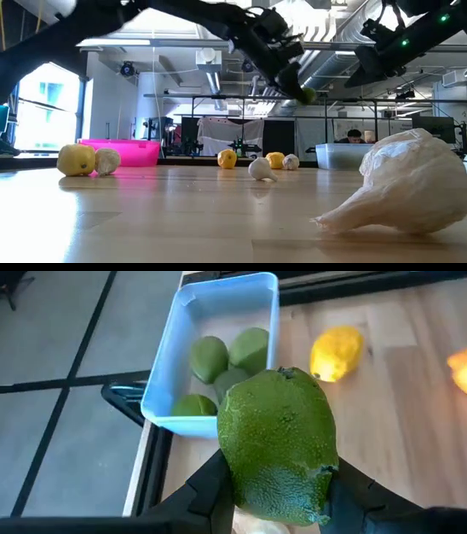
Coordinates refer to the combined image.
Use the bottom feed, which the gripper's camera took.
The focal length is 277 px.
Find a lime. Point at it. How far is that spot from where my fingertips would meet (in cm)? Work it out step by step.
Where the fingertips would meet: at (272, 462), depth ≈ 11.0 cm
Lime: at (280, 446), depth ≈ 7.7 cm
Ahead = object depth − fingertip depth = 7.7 − 11.0 = -3.3 cm
Right of the fingertips ≈ -0.1 cm
Down from the fingertips ≈ -1.0 cm
Distance = √(ahead² + right² + down²) = √((-3.3)² + (-0.1)² + (-1.0)²) = 3.4 cm
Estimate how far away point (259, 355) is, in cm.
30.0
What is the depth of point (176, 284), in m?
1.897
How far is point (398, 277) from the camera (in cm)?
32.3
